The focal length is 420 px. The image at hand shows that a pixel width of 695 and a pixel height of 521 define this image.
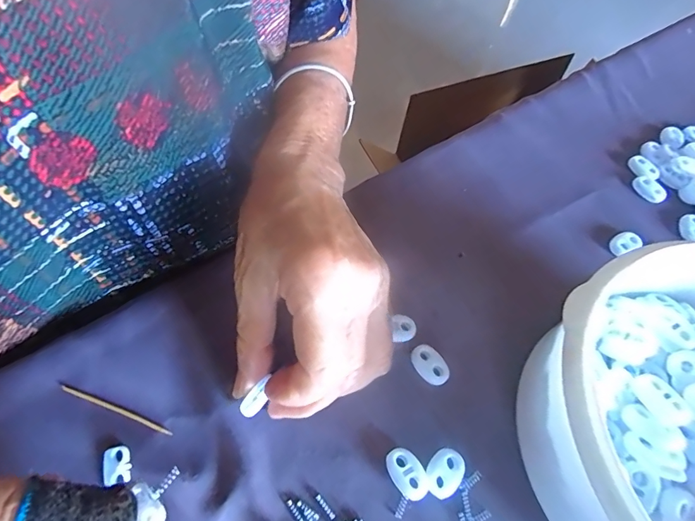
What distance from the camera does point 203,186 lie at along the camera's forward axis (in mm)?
217

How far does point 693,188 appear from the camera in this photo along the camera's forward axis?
31.7cm

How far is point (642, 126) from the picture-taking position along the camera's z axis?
359mm

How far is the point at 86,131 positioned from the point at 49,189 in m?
0.031

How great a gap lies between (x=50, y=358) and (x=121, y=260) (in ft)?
0.201

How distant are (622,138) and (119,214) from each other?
14.61 inches

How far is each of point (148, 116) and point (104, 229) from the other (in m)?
0.065

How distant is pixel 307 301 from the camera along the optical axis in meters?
0.160

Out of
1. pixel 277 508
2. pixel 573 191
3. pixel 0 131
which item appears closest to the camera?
pixel 0 131

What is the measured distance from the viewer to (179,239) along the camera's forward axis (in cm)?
22.5

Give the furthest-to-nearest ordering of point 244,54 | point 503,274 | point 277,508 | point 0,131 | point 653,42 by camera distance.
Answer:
point 653,42, point 503,274, point 244,54, point 277,508, point 0,131

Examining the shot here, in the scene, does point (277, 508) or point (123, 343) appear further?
point (123, 343)

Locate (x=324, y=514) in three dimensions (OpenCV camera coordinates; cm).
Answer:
(-1.1, 11.6, 19.1)

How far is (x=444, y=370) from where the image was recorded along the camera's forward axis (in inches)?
9.00

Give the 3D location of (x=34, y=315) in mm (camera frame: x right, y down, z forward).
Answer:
(-162, 29, 204)

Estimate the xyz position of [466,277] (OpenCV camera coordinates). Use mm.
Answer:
(72, 11, 263)

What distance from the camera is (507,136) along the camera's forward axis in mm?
330

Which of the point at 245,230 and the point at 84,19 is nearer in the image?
the point at 84,19

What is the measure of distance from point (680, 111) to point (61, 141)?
1.486ft

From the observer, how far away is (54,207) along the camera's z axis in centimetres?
17.6

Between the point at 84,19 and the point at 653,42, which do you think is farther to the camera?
the point at 653,42

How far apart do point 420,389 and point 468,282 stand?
0.242 ft

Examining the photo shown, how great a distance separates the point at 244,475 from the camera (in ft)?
0.623
